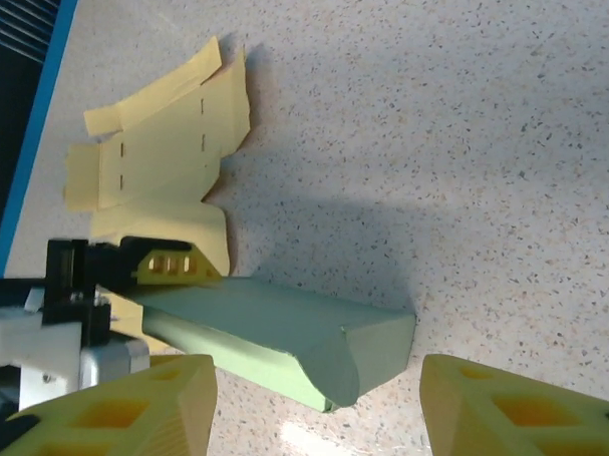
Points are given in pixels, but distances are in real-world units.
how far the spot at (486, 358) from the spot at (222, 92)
352 mm

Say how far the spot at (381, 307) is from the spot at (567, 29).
222 mm

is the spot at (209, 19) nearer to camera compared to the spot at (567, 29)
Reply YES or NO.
NO

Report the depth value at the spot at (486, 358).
241 mm

